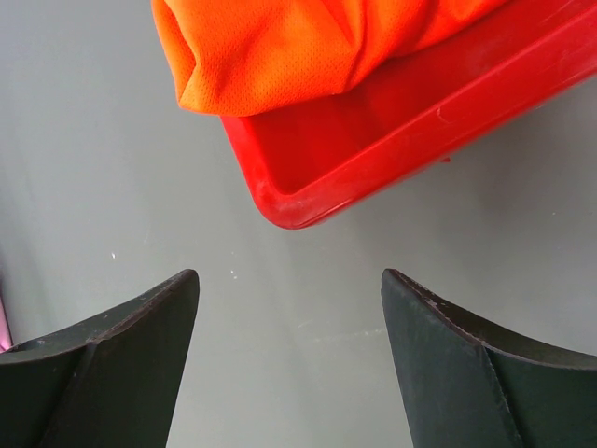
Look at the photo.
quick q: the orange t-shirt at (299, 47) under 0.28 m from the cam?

Yes.

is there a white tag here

No.

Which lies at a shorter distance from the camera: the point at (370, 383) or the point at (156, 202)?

The point at (370, 383).

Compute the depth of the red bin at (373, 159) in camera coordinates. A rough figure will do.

0.11 m.

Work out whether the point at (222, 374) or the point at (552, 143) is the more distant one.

The point at (222, 374).

